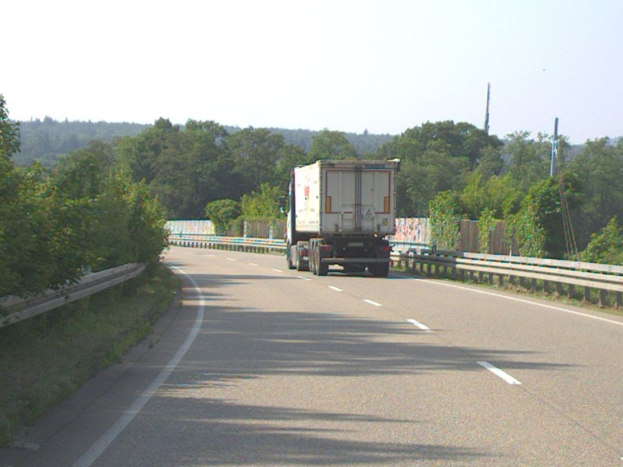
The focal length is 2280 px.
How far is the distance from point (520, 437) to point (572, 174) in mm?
60557

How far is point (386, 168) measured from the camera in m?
72.9

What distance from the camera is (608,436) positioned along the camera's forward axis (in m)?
17.4

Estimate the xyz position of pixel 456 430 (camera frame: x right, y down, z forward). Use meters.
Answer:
(1.13, 1.53, 17.76)

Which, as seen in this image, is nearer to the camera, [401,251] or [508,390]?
[508,390]

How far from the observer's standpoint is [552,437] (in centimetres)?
1713

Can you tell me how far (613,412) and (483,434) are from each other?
2.60 metres

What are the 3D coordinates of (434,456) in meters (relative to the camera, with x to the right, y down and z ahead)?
(0.84, 1.51, 15.47)

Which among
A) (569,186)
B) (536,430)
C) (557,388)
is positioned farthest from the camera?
(569,186)

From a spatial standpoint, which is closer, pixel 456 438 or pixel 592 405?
pixel 456 438

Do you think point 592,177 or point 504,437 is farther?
point 592,177

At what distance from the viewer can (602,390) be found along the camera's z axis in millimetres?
22454

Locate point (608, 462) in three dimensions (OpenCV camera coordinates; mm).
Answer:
(1990, 1525, 15209)

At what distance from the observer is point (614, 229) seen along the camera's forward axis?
75.6m

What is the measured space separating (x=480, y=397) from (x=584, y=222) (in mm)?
57113

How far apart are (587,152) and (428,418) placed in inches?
2317

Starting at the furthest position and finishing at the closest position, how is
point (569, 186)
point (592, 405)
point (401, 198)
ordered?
1. point (569, 186)
2. point (401, 198)
3. point (592, 405)

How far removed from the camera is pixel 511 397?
2125 centimetres

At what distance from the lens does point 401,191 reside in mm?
72969

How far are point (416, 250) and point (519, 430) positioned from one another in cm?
5596

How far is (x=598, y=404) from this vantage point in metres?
20.6

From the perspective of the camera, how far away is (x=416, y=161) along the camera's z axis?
72739 mm

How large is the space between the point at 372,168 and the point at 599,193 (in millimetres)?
9169
